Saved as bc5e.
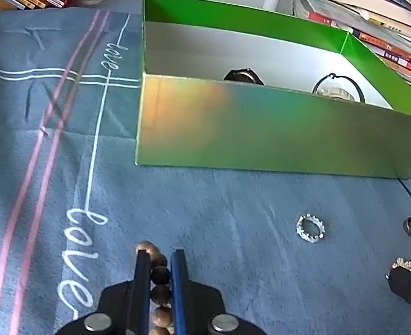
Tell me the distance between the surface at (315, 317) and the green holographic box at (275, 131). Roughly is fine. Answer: 5 inches
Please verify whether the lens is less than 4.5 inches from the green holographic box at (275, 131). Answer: no
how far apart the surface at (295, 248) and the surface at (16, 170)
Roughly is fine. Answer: 8 inches
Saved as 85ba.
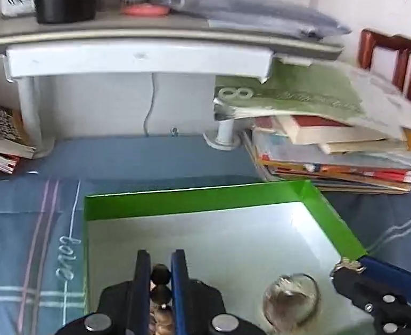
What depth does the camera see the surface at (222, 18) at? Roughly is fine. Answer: 13 inches
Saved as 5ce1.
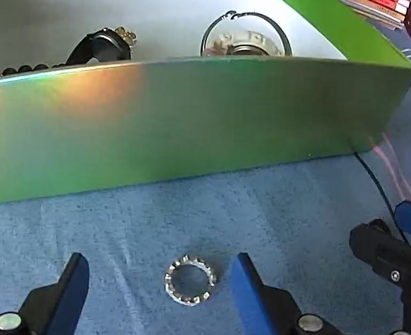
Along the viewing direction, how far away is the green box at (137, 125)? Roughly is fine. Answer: 5 inches
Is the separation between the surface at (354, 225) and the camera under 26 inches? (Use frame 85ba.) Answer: yes
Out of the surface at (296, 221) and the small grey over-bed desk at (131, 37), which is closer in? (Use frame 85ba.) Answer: the small grey over-bed desk at (131, 37)
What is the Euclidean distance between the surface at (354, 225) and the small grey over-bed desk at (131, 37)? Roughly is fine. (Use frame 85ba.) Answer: 15 inches
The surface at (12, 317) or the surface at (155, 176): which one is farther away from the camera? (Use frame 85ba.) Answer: the surface at (155, 176)
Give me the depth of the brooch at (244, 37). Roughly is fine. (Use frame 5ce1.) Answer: 8 inches
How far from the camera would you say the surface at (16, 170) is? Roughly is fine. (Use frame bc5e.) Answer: 8 inches
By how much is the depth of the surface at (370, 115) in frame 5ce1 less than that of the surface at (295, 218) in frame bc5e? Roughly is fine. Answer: 2 inches
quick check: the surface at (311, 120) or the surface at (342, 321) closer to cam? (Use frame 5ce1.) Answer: the surface at (342, 321)
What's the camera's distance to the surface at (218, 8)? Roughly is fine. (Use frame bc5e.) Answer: 14 inches
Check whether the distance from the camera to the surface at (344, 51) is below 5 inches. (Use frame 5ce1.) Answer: no
